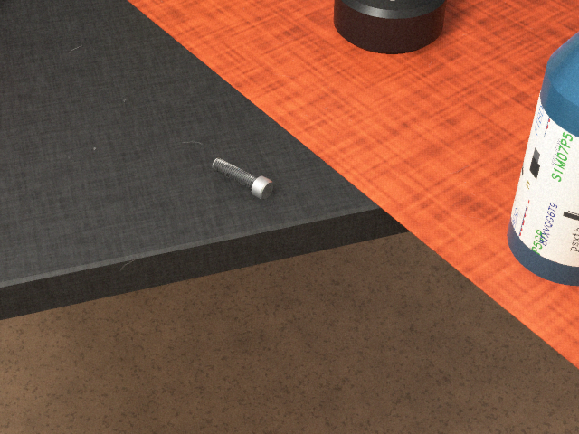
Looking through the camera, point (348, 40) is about 65.4 centimetres away.
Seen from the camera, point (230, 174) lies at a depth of 55.3 centimetres.
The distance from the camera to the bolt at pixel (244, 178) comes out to 54.7 centimetres.
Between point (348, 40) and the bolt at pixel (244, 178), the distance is 16.1 centimetres.
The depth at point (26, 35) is 66.5 centimetres.
